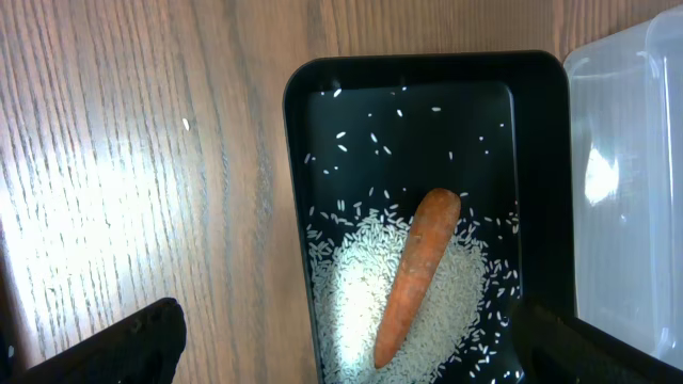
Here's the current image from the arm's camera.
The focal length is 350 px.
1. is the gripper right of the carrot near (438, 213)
No
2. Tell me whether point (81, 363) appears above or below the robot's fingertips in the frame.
Below
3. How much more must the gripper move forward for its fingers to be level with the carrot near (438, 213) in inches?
4.9 inches
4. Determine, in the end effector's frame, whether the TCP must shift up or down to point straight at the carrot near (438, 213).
Down
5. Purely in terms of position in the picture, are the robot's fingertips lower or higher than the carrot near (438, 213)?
Lower
